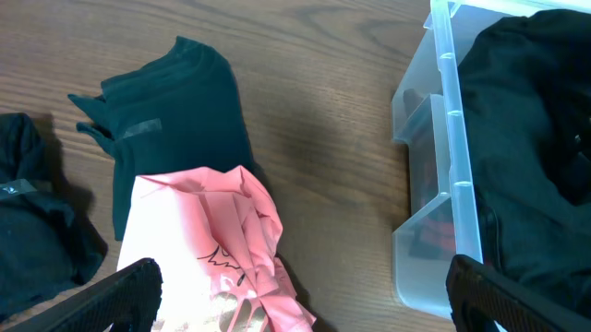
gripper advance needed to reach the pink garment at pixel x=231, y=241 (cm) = 11
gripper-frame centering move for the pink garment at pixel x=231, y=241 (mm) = 49 to the left, 76 down
